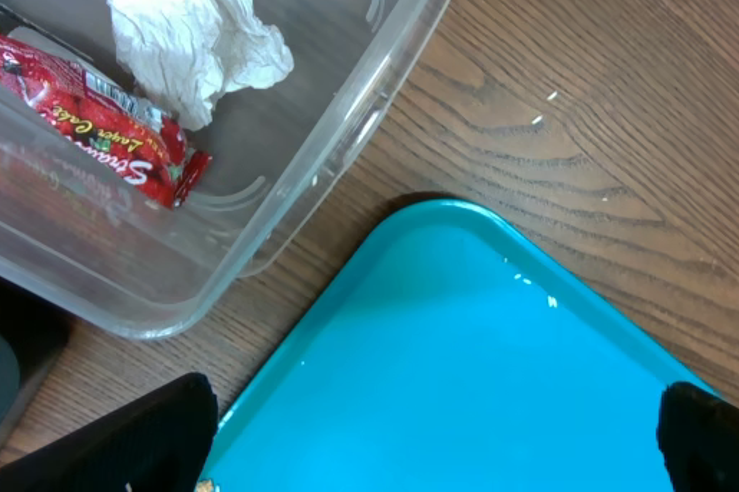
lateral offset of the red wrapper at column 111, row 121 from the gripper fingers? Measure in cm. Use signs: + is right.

-13.5

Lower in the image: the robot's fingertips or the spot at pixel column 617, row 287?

the robot's fingertips

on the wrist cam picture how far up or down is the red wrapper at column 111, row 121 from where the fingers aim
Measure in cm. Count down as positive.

-3.1

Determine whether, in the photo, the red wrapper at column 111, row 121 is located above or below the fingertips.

above

